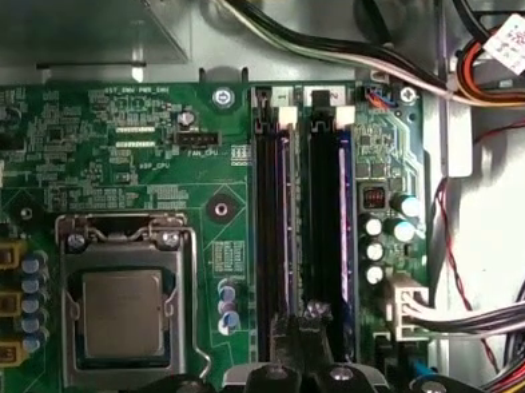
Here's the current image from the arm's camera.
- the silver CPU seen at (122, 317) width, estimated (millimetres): 30
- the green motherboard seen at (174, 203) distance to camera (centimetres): 20.6
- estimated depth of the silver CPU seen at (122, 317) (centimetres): 19.8
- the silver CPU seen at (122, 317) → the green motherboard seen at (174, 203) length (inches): 1.8
